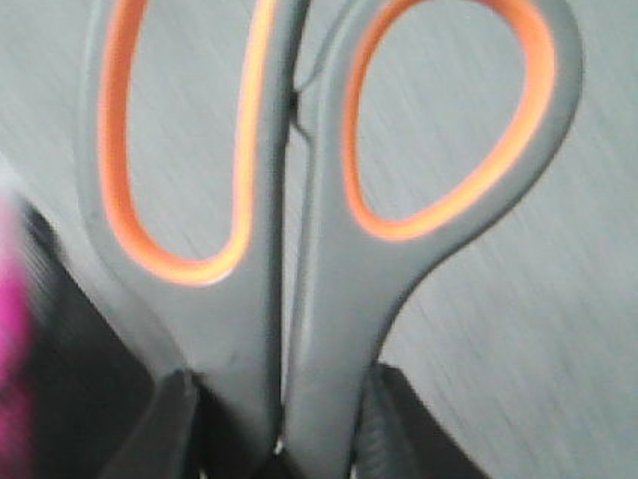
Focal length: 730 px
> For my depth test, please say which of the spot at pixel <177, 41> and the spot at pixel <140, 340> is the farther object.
The spot at pixel <177, 41>
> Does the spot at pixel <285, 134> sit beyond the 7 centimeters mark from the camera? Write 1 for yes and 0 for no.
1
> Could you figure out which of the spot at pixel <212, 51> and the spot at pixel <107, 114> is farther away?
The spot at pixel <212, 51>
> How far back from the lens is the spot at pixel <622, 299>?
30.9 centimeters
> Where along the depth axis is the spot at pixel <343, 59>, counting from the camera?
12.2 centimeters
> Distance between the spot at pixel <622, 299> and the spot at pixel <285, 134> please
22.8 centimeters
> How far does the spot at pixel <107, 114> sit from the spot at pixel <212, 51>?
37.1 centimeters
